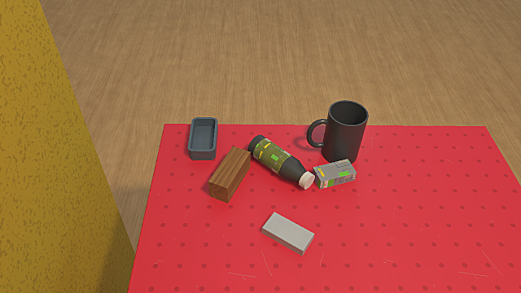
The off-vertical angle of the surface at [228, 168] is 90 degrees.
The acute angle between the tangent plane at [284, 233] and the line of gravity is 89 degrees.
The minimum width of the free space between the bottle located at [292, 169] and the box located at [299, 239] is 7.2 cm.
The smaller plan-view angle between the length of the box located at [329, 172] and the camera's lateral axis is 19 degrees.
